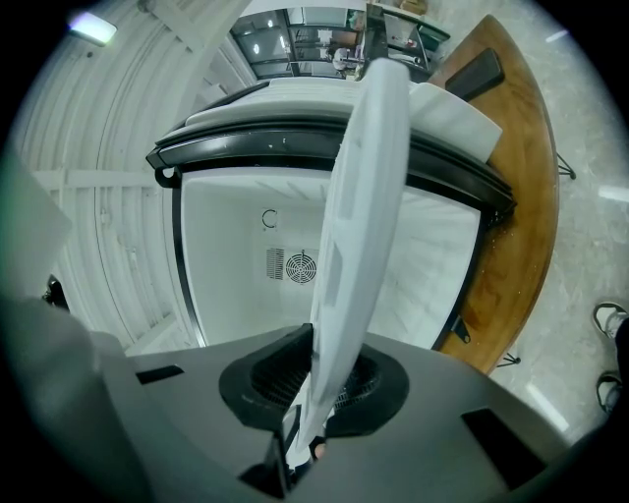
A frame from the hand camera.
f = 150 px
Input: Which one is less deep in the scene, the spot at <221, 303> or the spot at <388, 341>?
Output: That's the spot at <388, 341>.
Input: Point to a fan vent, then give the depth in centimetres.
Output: <301, 264>, 37.9 cm
